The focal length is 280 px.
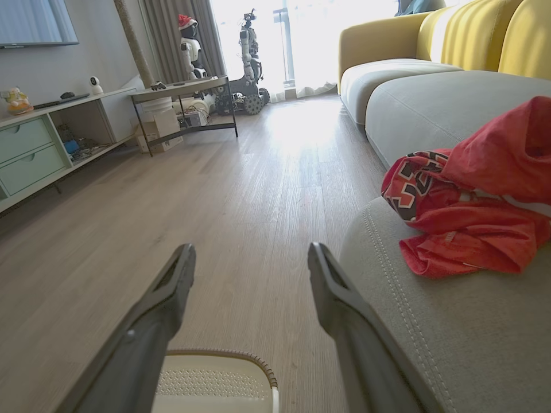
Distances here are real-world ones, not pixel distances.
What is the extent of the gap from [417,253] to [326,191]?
39.69 inches

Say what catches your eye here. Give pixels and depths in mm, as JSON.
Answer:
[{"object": "small table", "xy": [186, 89], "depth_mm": 2122}, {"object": "clothing", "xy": [502, 195], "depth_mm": 293}]

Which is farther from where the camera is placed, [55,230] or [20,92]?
[20,92]

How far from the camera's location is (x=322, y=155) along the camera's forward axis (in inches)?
68.80

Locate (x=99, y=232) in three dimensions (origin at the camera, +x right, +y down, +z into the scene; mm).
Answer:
(-820, 123, 1261)

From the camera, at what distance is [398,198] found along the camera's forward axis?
34.5 cm

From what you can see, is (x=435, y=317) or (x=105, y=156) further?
(x=105, y=156)

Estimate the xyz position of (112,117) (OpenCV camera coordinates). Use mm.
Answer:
(-1244, -682, 2074)

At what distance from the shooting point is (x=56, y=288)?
37.00 inches

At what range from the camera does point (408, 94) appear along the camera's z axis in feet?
3.794

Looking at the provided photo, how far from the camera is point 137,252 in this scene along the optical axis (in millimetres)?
1077

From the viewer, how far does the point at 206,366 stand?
473 millimetres

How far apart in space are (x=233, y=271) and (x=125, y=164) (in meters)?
1.800

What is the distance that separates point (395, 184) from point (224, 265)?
2.307ft

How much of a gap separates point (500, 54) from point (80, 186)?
2.624 m

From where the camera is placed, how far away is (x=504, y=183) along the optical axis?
0.908 ft

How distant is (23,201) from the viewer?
1.760m

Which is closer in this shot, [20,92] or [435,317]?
[435,317]
